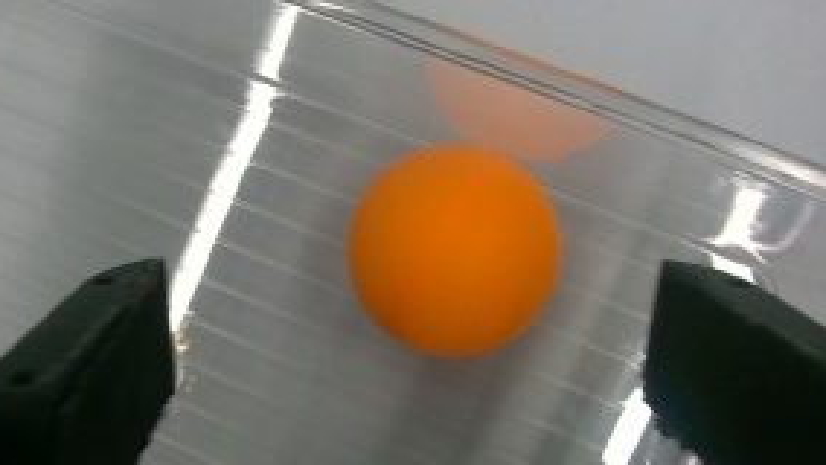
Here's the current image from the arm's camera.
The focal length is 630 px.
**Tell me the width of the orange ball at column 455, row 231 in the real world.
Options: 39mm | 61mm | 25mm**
39mm

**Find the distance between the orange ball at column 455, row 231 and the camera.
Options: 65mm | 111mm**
111mm

